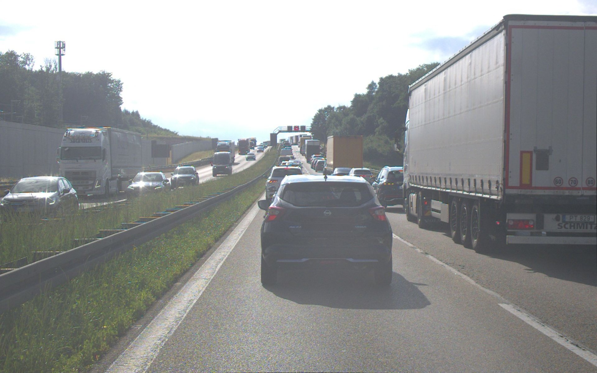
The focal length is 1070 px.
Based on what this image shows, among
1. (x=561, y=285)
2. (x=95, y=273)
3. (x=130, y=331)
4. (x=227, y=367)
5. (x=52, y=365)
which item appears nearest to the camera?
(x=52, y=365)

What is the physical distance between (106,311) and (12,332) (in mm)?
2277

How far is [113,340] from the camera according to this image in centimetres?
934

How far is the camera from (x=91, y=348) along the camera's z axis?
343 inches

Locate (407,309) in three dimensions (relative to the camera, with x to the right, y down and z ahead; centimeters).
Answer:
(124, 140, 1183)

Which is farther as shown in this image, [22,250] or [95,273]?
[95,273]

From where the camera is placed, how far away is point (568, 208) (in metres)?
20.9

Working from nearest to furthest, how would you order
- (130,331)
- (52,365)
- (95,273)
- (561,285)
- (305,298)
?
(52,365), (130,331), (95,273), (305,298), (561,285)

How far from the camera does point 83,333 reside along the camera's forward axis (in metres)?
9.17

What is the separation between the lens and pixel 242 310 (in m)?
11.8

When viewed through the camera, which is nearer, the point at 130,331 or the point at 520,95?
the point at 130,331

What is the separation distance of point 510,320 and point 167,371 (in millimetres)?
4357

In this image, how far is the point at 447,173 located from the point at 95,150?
4108cm

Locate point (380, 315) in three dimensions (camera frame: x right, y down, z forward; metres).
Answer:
(0.89, 1.40, 11.29)

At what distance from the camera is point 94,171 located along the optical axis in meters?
60.7

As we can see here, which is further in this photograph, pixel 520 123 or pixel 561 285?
pixel 520 123

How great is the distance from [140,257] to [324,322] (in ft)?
12.6

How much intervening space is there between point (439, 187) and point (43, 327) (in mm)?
18915

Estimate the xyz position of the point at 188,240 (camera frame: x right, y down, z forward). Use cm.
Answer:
(-186, 99, 1837)

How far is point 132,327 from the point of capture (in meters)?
10.0

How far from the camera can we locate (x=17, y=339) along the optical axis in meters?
7.60

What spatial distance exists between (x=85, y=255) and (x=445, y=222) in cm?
1811

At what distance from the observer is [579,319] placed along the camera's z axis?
11.1 meters
